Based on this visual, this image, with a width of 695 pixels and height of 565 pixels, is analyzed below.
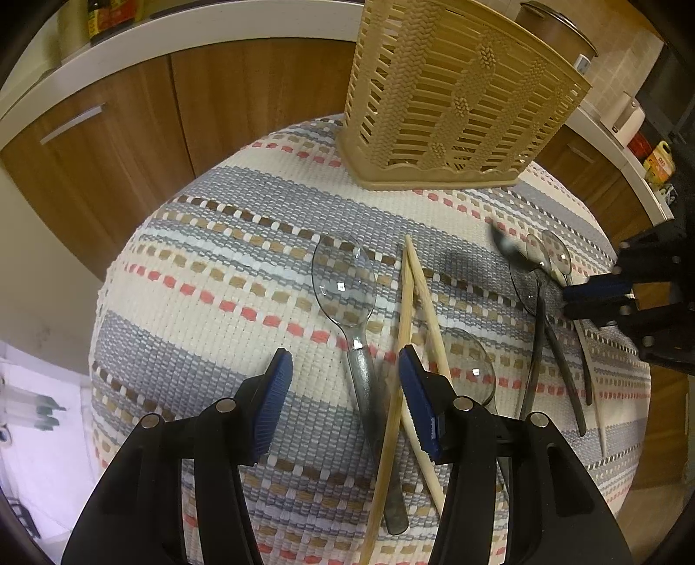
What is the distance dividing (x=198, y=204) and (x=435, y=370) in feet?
0.579

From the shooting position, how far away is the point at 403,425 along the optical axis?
121mm

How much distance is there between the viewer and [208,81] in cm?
21.5

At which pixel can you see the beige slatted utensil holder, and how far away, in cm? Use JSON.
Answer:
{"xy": [456, 100], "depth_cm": 11.6}

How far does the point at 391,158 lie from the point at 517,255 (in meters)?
0.125

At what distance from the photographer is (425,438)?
84mm

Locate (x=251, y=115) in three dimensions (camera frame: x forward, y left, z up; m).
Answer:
(0.284, 0.127, 0.228)

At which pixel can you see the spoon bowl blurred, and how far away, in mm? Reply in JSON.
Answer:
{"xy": [502, 241], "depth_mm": 184}

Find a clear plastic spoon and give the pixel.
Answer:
[345, 283]

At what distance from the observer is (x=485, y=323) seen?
0.152 metres

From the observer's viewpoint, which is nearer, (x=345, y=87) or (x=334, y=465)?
(x=334, y=465)

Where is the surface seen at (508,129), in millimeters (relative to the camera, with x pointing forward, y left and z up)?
(141, -115, 114)

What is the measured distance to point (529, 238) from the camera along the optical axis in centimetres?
19.3

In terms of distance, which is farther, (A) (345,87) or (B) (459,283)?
(A) (345,87)

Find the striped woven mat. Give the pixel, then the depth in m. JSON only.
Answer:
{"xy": [209, 261], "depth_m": 0.138}

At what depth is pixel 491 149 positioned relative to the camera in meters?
0.160

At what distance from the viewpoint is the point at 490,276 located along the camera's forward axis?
168 millimetres

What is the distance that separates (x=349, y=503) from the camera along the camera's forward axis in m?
0.101

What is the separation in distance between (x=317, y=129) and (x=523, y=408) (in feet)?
0.861

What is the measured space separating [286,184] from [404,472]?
188 mm

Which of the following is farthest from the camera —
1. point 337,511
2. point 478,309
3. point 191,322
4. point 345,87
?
point 345,87
